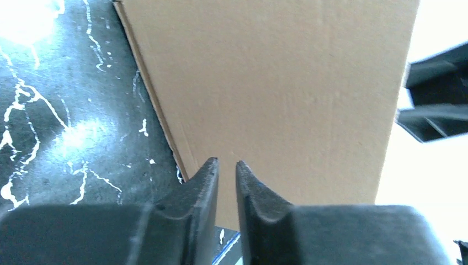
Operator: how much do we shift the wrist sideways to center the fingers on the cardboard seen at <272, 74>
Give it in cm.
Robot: Roughly 3.1 centimetres to the right for the cardboard seen at <272, 74>.
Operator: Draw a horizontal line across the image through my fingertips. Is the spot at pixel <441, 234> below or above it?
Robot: In the image, the spot at pixel <441, 234> is below the fingertips.
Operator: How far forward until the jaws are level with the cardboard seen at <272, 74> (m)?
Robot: It's 0.051 metres.
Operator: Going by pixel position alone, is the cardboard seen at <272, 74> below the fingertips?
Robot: No.
